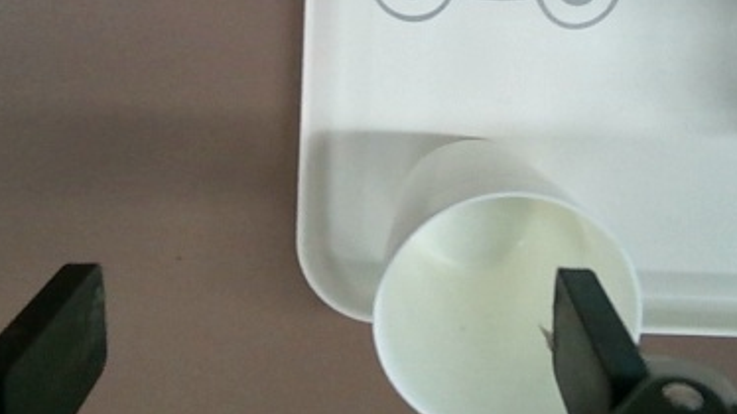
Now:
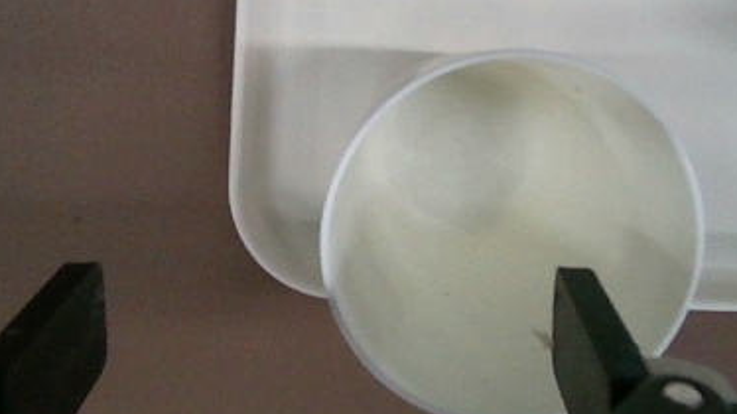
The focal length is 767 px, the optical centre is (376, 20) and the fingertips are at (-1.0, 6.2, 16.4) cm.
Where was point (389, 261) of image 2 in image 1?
[417, 303]
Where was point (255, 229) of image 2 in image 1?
[315, 267]
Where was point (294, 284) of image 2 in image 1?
[342, 309]
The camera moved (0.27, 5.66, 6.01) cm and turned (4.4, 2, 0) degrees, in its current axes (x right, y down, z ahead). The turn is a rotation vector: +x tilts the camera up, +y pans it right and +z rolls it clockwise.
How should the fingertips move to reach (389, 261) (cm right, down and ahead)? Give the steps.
Match in image 1: (417, 303)
Lens distortion: small
Without the rotation = (417, 303) rotated by (-4.4, -2, 0) degrees = (391, 372)
Disparity in y = 372 − 261 = 111 px
Pixels from centre = 372 − 20 = 352 px
Depth = (focal length × move down − pixels from centre × move ahead) / disparity = (767 × 5.66 − 352 × 6.01) / 111 = (4341.22 − 2115.52) / 111 = 2225.7 / 111 = 20.1 cm
Right of the camera = (x − centre x) × depth / focal length = (389 − 376) × 20.1 / 767 = 0.3 cm
Down from the camera = (y − centre y) × depth / focal length = (261 − 20) × 20.1 / 767 = 6.3 cm
Offset = (right, down, depth) − fingertips = (0.3, 6.3, 20.1) − (-1.0, 6.2, 16.4) = (1.3, 0.1, 3.7) cm
Between the fingers? no
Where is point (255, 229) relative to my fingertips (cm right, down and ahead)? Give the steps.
Match in image 1: (315, 267)
Lens distortion: small
Without the rotation = (315, 267) rotated by (-4.4, -2, 0) degrees = (286, 335)
Disparity in y = 335 − 229 = 106 px
Pixels from centre = 335 − 20 = 315 px
Depth = (focal length × move down − pixels from centre × move ahead) / disparity = (767 × 5.66 − 315 × 6.01) / 106 = (4341.22 − 1893.15) / 106 = 2448.07 / 106 = 23.1 cm
Right of the camera = (x − centre x) × depth / focal length = (255 − 376) × 23.1 / 767 = -3.6 cm
Down from the camera = (y − centre y) × depth / focal length = (229 − 20) × 23.1 / 767 = 6.3 cm
Offset = (right, down, depth) − fingertips = (-3.6, 6.3, 23.1) − (-1.0, 6.2, 16.4) = (-2.6, 0.1, 6.7) cm
Between the fingers? no
